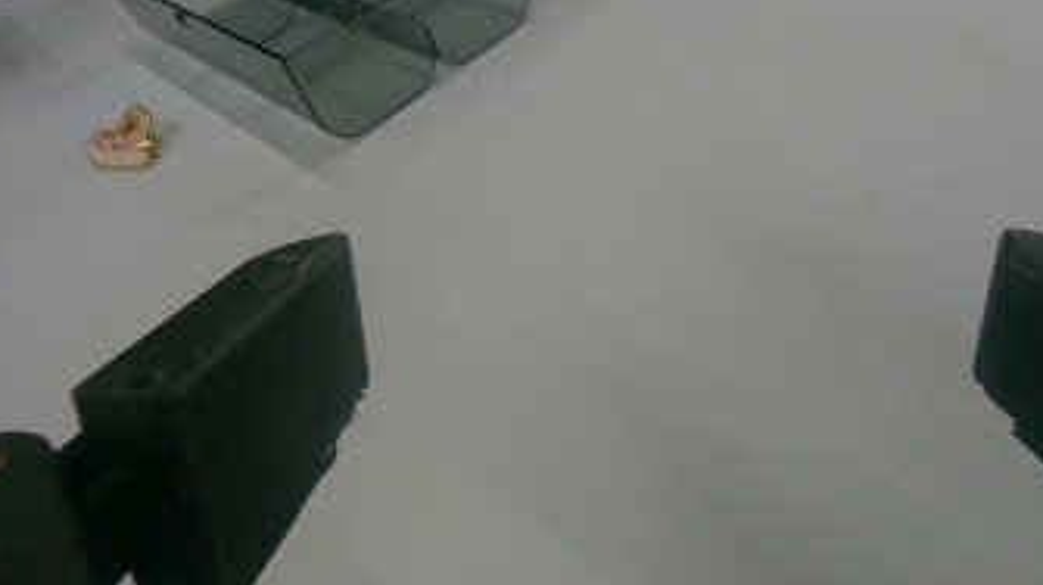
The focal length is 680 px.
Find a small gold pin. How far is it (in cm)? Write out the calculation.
Position in the image: (126, 147)
Opposite edges: (100, 166), (151, 126)
Size in pixels = √((151 − 100)² + (166 − 126)²) = 65 px
Real size ≈ 2.9 cm
Depth = focal length × real size / size in pixels = 680 × 2.9 / 65 = 30.3 cm
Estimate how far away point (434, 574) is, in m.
0.159
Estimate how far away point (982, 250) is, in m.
0.197
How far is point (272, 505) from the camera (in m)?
0.070
